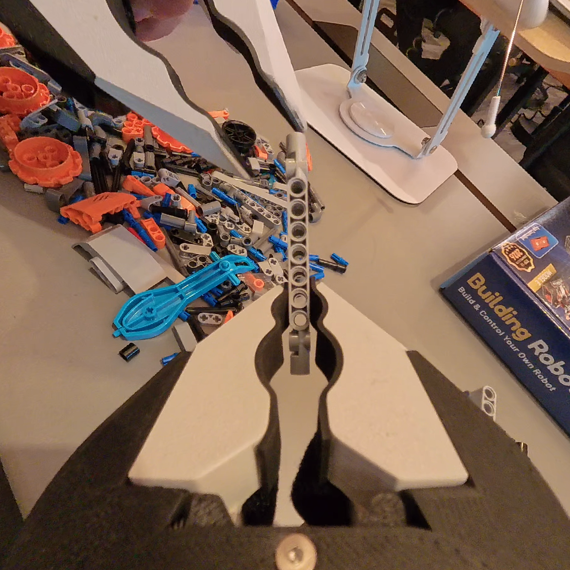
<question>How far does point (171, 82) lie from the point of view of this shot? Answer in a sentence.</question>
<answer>Point (171, 82) sits 13.7 cm from the camera.</answer>
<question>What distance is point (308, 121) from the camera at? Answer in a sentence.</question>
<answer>The camera sees point (308, 121) at a depth of 39.8 cm.</answer>
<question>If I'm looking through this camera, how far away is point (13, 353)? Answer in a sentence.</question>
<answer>Along the camera's viewing axis, point (13, 353) is 17.9 cm out.</answer>
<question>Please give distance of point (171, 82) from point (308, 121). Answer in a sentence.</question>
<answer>The distance of point (171, 82) from point (308, 121) is about 28.9 cm.</answer>
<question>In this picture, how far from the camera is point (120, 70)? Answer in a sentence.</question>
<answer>From where the picture was taken, point (120, 70) is about 13.5 cm away.</answer>
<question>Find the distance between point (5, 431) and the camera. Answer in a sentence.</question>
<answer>From the viewpoint of this photo, point (5, 431) is 15.8 cm away.</answer>
